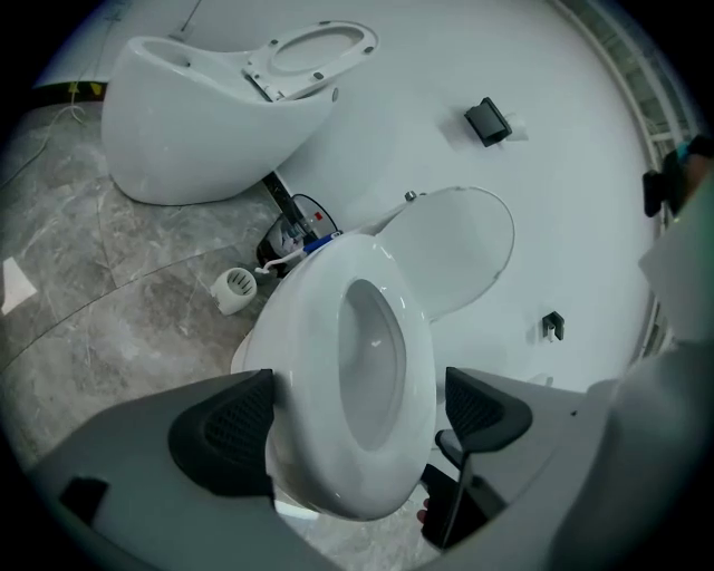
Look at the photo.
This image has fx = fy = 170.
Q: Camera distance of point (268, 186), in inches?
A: Around 31.2 inches.
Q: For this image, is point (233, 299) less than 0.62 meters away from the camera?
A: Yes.
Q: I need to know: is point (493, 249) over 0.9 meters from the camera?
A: No.
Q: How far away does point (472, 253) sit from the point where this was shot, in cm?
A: Around 43.2 centimeters.
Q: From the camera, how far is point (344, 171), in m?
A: Around 0.684 meters.
